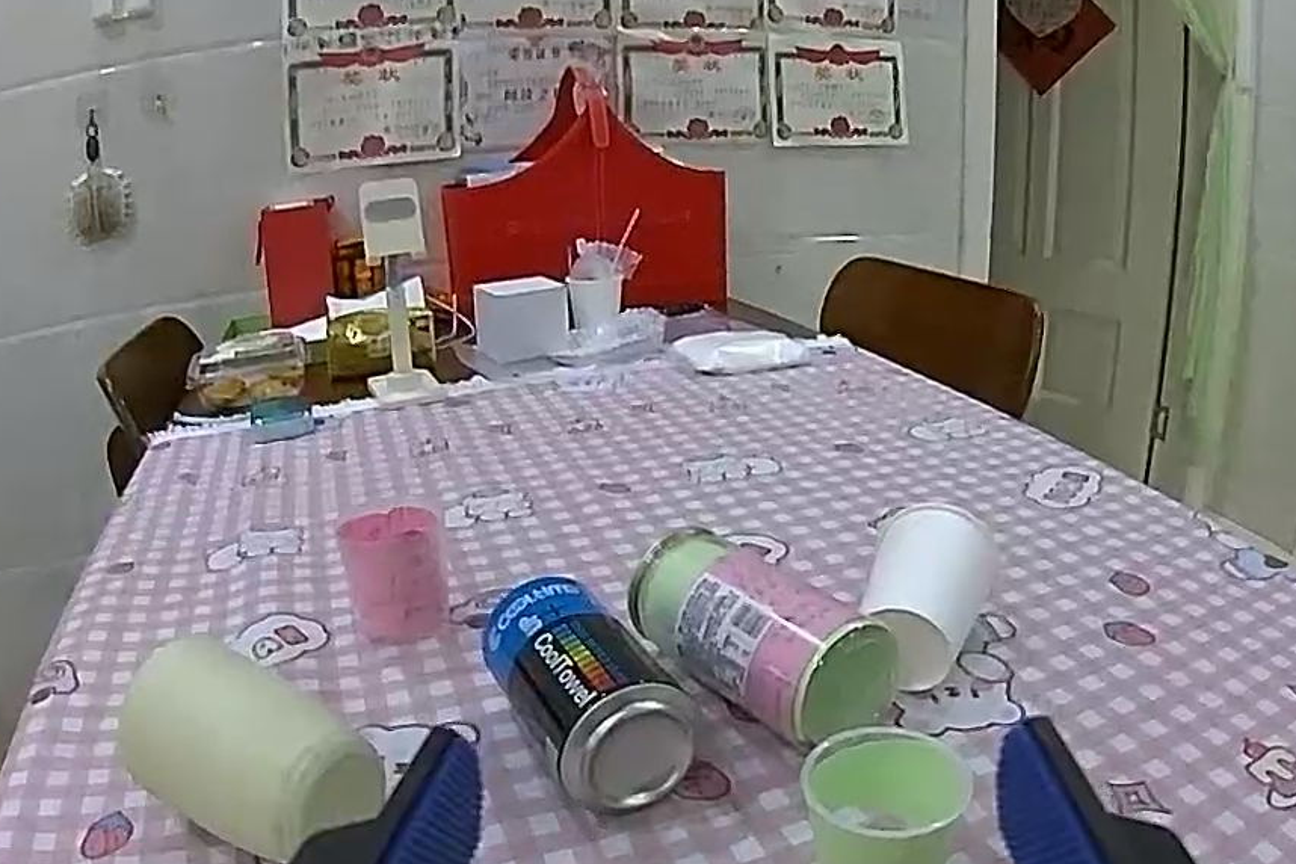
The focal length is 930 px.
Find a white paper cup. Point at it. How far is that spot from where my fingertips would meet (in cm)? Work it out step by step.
Where the fingertips would meet: at (731, 742), depth ≈ 13.1 cm
White paper cup: at (932, 576), depth ≈ 46.4 cm
Forward = object depth - fingertip depth = 46.4 - 13.1 = 33.3 cm
Right of the fingertips ≈ 10.1 cm
Down from the fingertips ≈ 0.4 cm
Distance = sqrt(forward^2 + right^2 + down^2) = sqrt(33.3^2 + 10.1^2 + 0.4^2) = 34.8 cm
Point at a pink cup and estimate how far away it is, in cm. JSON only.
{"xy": [387, 549], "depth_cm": 47.6}
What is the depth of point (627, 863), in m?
0.35
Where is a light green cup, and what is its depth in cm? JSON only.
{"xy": [890, 795], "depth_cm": 35.9}
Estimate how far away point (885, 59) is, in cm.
159.7
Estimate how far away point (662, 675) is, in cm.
37.8
